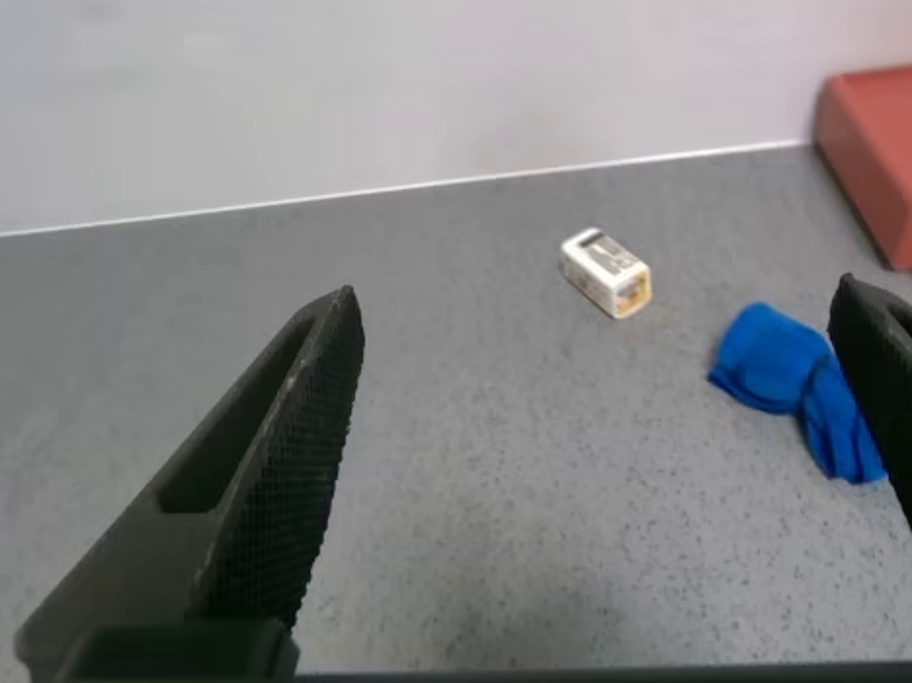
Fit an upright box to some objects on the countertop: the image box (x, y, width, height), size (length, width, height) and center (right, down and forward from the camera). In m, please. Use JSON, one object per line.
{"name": "small white box", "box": [560, 228, 92, 92], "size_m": [0.078, 0.045, 0.043], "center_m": [0.131, -0.057, 0.551]}

